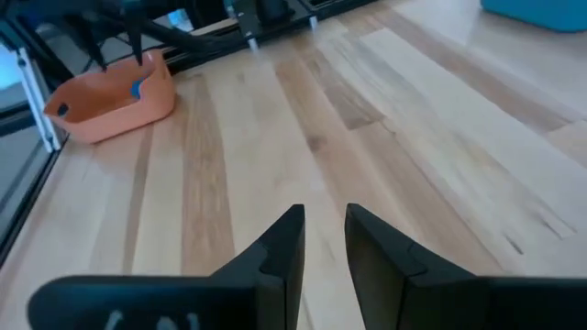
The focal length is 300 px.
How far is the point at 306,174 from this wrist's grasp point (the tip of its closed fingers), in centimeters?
16.3

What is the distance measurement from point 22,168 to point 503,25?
657 millimetres

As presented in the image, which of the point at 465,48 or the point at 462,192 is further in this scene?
the point at 465,48

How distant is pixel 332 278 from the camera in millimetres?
201

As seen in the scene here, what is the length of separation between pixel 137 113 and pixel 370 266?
0.392m

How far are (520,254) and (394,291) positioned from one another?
16.6 centimetres

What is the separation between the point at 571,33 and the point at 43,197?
62.5cm

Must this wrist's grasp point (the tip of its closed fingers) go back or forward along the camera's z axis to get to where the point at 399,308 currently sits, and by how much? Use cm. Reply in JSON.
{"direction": "back", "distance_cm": 4.5}

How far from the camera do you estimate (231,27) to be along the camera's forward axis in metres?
0.545

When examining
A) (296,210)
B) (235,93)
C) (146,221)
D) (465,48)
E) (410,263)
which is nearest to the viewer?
(410,263)

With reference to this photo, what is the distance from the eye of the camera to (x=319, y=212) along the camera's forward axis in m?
0.241

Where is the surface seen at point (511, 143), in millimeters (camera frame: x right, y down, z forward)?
(174, -20, 241)

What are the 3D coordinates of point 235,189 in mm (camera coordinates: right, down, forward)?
(-59, 20, 281)

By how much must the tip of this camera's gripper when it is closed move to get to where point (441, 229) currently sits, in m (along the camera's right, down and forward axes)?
(0.089, 0.024, 0.097)

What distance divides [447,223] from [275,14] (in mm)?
423

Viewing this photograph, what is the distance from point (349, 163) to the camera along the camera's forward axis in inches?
10.57

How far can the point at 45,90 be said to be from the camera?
1.415 ft

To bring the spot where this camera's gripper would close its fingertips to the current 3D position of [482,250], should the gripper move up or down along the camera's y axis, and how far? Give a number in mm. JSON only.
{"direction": "down", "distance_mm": 35}

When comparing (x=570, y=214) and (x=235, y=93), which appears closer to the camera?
(x=570, y=214)

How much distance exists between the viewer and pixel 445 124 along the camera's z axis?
0.274 meters

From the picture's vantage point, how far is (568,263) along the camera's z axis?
0.567 ft

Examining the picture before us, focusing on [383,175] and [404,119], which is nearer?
[383,175]

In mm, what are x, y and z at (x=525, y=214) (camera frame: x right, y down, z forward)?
(152, 32, 198)

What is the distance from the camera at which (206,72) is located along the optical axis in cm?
47.8

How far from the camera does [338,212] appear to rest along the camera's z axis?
23.6 cm

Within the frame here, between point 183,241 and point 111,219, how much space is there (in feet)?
0.321

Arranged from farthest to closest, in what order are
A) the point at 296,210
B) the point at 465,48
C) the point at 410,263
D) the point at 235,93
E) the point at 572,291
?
the point at 235,93 → the point at 465,48 → the point at 296,210 → the point at 410,263 → the point at 572,291
